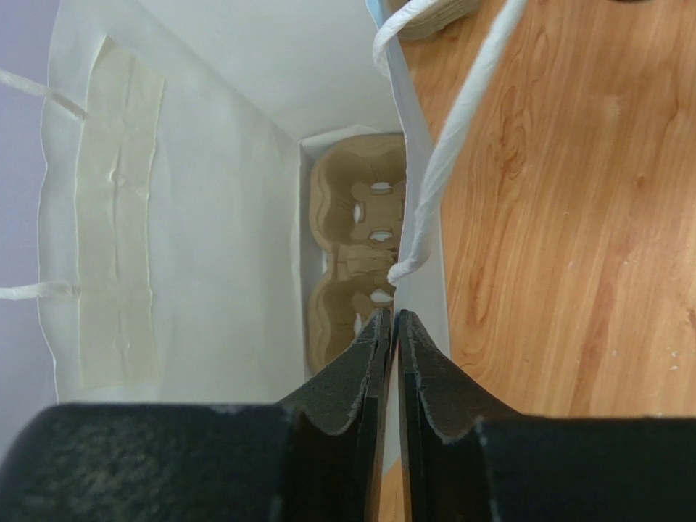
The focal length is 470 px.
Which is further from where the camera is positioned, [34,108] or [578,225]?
[578,225]

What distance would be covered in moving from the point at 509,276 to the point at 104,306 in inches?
11.40

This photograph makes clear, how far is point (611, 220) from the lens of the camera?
0.35 metres

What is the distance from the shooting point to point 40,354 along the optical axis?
27.2 cm

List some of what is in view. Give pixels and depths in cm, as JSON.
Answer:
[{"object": "brown cardboard carrier", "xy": [354, 222], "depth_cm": 40.4}]

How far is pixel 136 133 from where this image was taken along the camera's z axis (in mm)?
292

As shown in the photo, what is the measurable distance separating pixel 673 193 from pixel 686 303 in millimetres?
83

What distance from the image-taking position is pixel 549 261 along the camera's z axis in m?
0.37

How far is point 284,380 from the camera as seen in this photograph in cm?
37.5

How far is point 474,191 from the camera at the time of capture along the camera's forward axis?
0.40 m

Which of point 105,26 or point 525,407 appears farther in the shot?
point 525,407

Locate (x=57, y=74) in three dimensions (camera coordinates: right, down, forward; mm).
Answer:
(-158, -103, 275)

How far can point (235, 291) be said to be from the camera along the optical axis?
34.6 cm

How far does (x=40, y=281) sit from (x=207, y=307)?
3.70 inches

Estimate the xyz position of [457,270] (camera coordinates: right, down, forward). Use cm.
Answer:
(9.5, 0.8, 39.9)

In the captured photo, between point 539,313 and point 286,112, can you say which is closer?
point 286,112

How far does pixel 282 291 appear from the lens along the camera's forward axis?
1.252ft

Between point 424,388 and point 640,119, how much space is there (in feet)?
1.20
